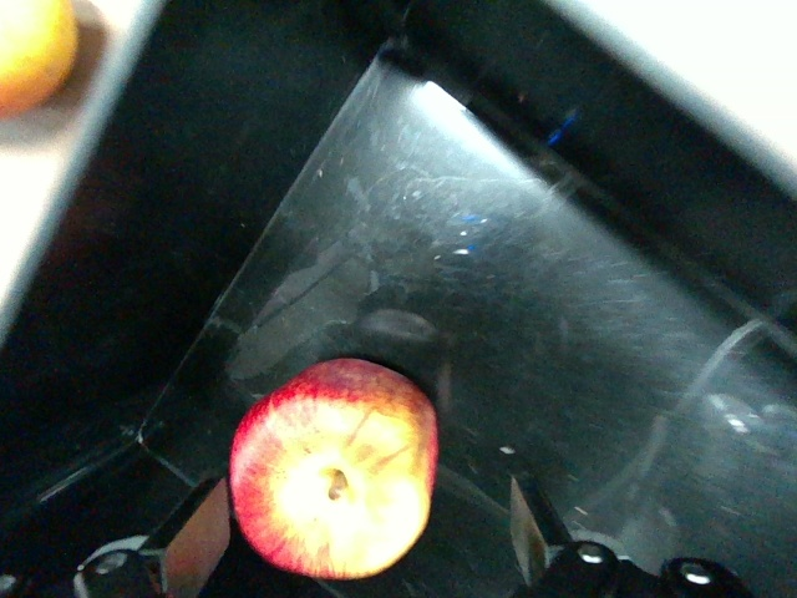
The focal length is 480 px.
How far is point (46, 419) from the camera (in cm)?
16.0
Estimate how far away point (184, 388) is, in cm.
22.7
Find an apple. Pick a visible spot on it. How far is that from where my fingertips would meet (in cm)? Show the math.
Where the fingertips would meet: at (372, 486), depth ≈ 16.4 cm
Apple: at (333, 457), depth ≈ 15.2 cm
Forward = object depth - fingertip depth = 15.2 - 16.4 = -1.2 cm
Right of the fingertips ≈ -1.1 cm
Down from the fingertips ≈ -1.4 cm
Distance = √(forward² + right² + down²) = √((-1.2)² + (-1.1)² + (-1.4)²) = 2.1 cm
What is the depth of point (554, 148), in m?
0.170
